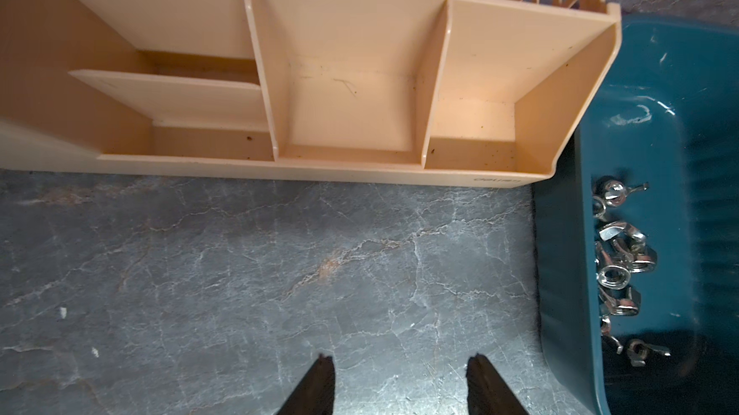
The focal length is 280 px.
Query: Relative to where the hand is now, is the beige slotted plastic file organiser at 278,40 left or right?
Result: Left, no doubt.
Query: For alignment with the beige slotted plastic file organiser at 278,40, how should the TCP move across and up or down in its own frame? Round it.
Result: Shift 2 inches to the left and 4 inches up.
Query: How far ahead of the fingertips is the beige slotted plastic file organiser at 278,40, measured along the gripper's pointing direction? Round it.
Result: I'd say 4 inches.
